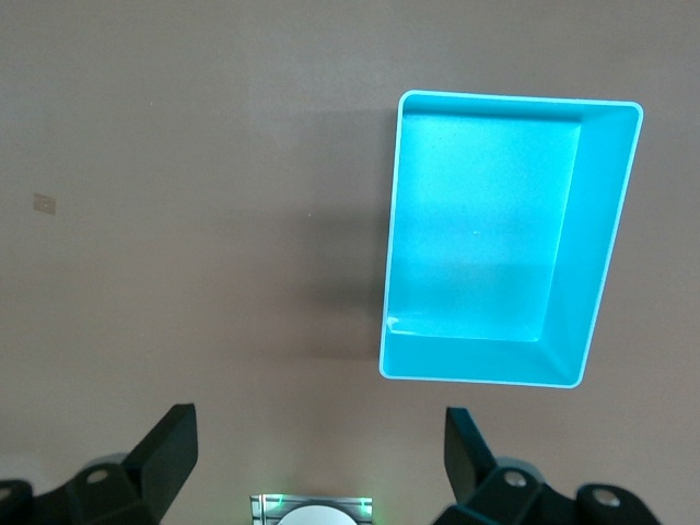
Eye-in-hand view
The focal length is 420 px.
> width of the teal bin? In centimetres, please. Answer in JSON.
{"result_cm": 25.3}
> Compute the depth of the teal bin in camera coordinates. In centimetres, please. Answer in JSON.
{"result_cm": 52.9}
